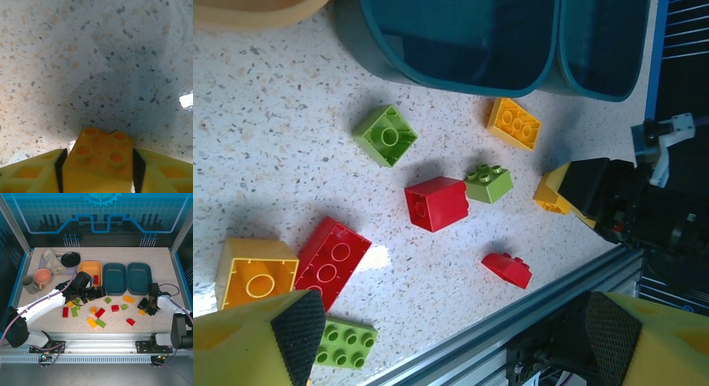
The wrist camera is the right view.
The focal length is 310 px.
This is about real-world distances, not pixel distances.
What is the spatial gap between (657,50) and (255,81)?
0.632m

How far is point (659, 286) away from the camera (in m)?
0.621

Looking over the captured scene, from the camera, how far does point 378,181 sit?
24.2cm

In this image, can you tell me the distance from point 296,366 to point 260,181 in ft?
0.480

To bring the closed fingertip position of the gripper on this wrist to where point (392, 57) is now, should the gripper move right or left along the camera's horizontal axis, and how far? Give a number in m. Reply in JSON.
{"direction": "left", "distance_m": 0.032}

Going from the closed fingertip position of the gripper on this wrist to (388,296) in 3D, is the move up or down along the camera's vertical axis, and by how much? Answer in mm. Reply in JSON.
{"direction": "down", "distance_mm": 54}

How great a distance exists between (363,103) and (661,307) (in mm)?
209

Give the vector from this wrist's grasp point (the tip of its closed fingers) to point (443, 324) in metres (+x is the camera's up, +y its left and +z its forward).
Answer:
(-0.097, 0.008, 0.218)

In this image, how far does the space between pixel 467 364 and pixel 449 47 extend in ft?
1.062

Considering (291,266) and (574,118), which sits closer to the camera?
(291,266)

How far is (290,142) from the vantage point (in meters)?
0.199

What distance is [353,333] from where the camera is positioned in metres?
0.235

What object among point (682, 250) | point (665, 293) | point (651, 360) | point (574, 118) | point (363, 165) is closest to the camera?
point (651, 360)

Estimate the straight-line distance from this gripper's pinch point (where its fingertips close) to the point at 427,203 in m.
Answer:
0.147

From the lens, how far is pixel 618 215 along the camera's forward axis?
0.950ft

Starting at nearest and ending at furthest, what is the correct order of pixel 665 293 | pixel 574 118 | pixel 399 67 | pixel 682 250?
1. pixel 399 67
2. pixel 682 250
3. pixel 574 118
4. pixel 665 293

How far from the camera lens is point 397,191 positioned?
0.834 feet

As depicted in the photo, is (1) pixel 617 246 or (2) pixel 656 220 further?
(1) pixel 617 246

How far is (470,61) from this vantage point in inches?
10.83

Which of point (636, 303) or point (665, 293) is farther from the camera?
point (665, 293)

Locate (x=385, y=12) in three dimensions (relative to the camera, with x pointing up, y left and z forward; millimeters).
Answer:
(127, 47, 221)

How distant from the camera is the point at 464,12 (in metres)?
0.263

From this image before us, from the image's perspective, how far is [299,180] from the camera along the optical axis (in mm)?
206

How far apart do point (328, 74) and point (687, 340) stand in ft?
0.728

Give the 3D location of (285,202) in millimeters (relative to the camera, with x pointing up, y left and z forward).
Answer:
(-6, 107, 203)

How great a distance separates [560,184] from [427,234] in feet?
0.500

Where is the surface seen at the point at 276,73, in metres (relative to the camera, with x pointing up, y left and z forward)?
(0.072, 0.106, 0.188)
